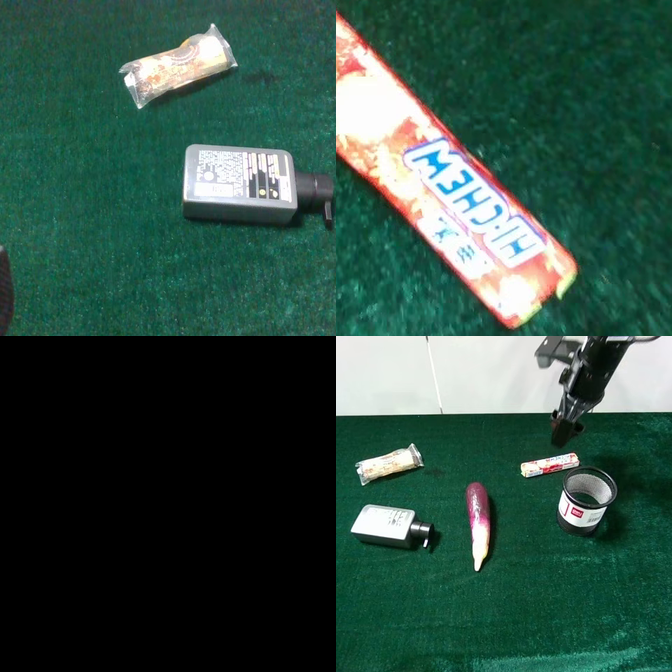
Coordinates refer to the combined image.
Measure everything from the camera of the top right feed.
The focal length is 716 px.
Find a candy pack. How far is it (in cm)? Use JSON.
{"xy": [400, 147], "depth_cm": 21.0}
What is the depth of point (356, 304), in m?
0.236
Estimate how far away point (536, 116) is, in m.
0.234
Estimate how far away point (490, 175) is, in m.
0.225
